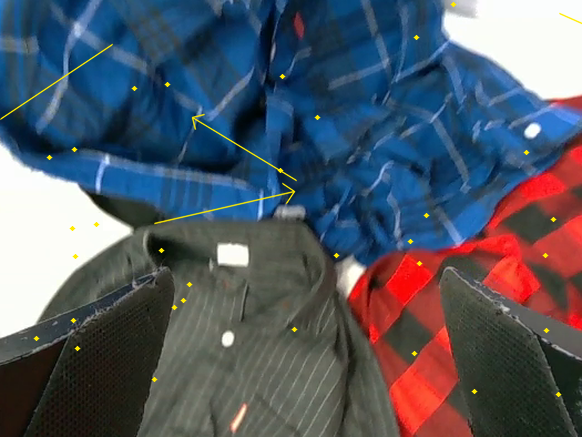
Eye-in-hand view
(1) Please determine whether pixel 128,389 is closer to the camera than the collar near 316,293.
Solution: yes
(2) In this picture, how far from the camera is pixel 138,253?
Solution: 0.500m
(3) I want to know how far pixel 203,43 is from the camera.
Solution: 0.336m
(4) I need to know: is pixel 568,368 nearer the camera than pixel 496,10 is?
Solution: yes
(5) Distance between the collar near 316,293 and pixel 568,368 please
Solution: 0.338m
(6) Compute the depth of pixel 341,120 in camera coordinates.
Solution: 0.489m
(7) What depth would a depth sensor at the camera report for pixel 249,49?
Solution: 0.361m
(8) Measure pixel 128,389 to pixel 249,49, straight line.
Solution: 0.307m
